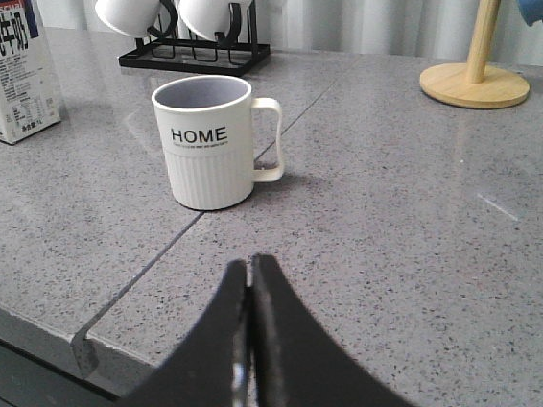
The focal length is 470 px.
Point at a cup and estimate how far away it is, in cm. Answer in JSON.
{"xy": [203, 111], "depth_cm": 35.6}
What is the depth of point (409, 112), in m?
0.554
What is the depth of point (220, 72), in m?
0.710
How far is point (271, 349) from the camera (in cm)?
7.6
